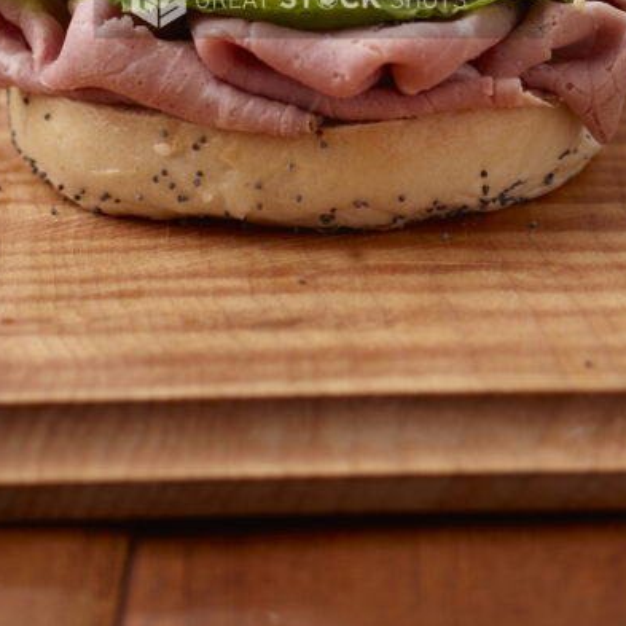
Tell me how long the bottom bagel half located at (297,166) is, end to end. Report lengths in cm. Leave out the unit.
9.9

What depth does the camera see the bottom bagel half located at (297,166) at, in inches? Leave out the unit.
20.3

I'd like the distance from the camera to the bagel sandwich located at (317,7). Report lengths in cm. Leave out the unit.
51.7

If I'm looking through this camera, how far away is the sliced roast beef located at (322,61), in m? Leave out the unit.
0.511

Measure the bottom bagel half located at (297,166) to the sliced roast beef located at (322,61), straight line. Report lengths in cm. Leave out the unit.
2.0

